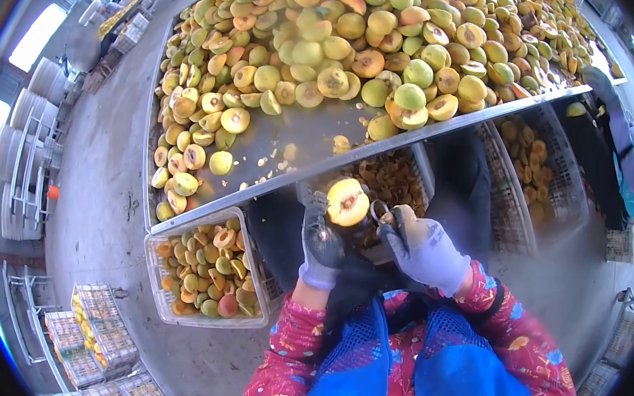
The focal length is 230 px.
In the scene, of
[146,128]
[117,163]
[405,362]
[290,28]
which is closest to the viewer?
[405,362]

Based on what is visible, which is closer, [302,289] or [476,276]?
[476,276]

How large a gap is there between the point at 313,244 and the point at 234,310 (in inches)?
19.32

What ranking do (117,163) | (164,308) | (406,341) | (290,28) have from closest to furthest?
1. (406,341)
2. (290,28)
3. (164,308)
4. (117,163)

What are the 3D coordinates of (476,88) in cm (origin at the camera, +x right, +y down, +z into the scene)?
(31.2, -21.4, 32.9)

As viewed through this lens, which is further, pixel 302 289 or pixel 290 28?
pixel 290 28

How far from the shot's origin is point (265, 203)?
48.9 centimetres

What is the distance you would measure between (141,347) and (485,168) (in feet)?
6.36

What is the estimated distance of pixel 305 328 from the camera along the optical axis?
1.045 ft

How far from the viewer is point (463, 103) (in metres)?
0.36

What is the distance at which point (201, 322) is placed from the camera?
615 millimetres

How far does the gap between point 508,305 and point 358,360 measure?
234mm

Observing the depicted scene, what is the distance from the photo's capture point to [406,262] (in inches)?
10.41

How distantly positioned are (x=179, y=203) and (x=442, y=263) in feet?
1.82

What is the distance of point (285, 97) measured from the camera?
47.6 cm

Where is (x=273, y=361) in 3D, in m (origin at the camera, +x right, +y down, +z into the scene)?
(-0.072, 0.272, 0.305)

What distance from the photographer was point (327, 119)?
1.593 ft

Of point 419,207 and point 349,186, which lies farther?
point 419,207

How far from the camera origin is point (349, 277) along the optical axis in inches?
17.98

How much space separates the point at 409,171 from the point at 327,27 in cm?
46.2

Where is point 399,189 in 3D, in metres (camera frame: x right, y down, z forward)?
(0.240, -0.024, 0.634)

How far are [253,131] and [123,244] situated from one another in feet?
4.62

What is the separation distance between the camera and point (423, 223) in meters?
0.27
